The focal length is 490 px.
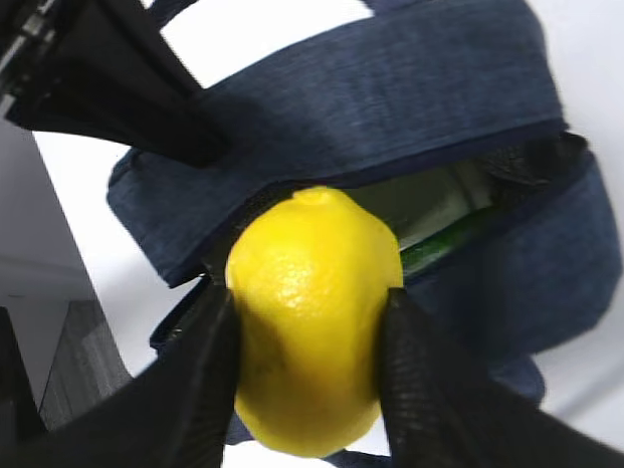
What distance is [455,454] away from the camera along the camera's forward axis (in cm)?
6.5

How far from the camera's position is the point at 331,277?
10.8 centimetres

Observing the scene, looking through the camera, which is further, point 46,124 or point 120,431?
point 46,124

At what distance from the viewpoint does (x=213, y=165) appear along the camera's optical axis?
195mm

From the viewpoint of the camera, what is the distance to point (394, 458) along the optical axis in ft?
0.35

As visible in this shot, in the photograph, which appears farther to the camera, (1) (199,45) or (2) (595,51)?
(1) (199,45)

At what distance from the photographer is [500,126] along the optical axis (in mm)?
149

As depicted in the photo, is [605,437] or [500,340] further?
[605,437]

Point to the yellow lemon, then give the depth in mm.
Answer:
(310, 268), 108 mm

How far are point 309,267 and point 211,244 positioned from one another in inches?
4.35

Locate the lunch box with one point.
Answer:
(431,203)

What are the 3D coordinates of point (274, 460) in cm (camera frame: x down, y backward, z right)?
(17.3, -38.4, -2.8)

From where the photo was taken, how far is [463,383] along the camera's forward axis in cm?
7.9

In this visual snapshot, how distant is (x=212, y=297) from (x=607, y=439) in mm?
292

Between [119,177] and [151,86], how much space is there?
62 mm

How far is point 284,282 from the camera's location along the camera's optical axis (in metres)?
0.11

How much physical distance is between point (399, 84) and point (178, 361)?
10.6 centimetres

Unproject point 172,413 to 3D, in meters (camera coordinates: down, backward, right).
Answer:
(0.025, -0.070, -0.020)

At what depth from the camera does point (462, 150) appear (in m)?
0.15
